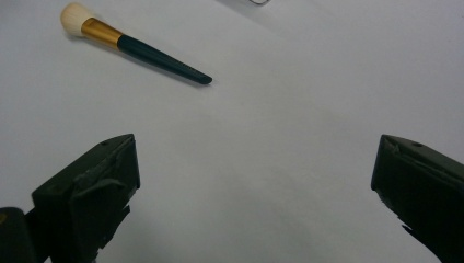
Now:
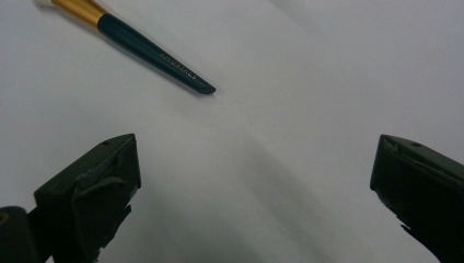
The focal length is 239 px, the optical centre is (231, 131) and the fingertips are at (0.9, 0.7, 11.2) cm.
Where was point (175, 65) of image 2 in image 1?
[179, 64]
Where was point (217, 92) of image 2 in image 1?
[213, 82]
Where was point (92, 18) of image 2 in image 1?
[112, 39]
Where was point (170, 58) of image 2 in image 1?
[174, 60]
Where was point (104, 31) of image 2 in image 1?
[122, 46]
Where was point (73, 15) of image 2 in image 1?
[98, 39]
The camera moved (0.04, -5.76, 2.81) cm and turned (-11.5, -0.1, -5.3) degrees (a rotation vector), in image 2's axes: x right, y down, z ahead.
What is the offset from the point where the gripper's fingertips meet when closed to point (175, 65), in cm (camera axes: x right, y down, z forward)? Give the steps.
Same point in image 1: (179, 64)
Lens distortion: small
With the camera's turn undone = (179, 64) rotated by (11.5, 0.1, 5.3) degrees = (184, 3)
Shift in y = 3 - 65 = -62 px
Pixels from centre = 3 - 131 = -128 px
Depth = (focal length · move down - pixels from centre · move ahead) / shift = (239 · (-5.76) - (-128) · 2.81) / (-62) = (-1376.64 - (-359.68)) / (-62) = -1016.96 / (-62) = 16.4 cm
Right of the camera = (x - centre x) · depth / focal length = (175 - 231) · 16.4 / 239 = -3.8 cm
Down from the camera = (y - centre y) · depth / focal length = (65 - 131) · 16.4 / 239 = -4.5 cm
From the fingertips = (right, down, depth) - fingertips = (-3.8, -4.5, 16.4) - (0.9, 0.7, 11.2) = (-4.7, -5.2, 5.2) cm
Between the fingers? no
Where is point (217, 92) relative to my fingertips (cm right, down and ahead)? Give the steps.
Same point in image 1: (213, 82)
Lens distortion: small
With the camera's turn undone = (213, 82) rotated by (11.5, 0.1, 5.3) degrees = (219, 28)
Shift in y = 28 - 92 = -64 px
Pixels from centre = 28 - 131 = -103 px
Depth = (focal length · move down - pixels from centre · move ahead) / shift = (239 · (-5.76) - (-103) · 2.81) / (-64) = (-1376.64 - (-289.43)) / (-64) = -1087.21 / (-64) = 17.0 cm
Right of the camera = (x - centre x) · depth / focal length = (217 - 231) · 17.0 / 239 = -1.0 cm
Down from the camera = (y - centre y) · depth / focal length = (92 - 131) · 17.0 / 239 = -2.8 cm
From the fingertips = (right, down, depth) - fingertips = (-1.0, -2.8, 17.0) - (0.9, 0.7, 11.2) = (-1.9, -3.5, 5.8) cm
Between the fingers? no
